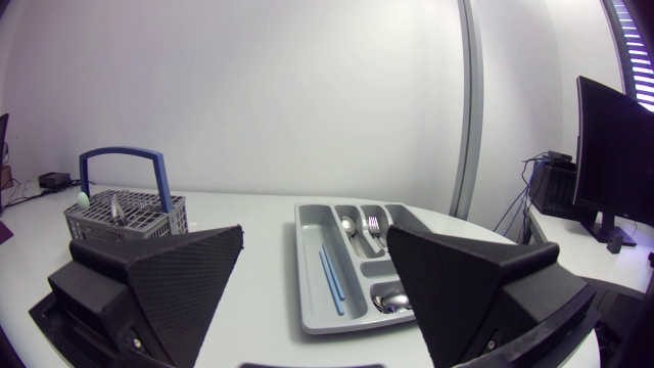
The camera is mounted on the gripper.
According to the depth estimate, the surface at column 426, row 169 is 869 millimeters from the camera.
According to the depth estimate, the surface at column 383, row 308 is 280 millimeters from the camera.
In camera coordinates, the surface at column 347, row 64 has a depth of 744 millimeters.
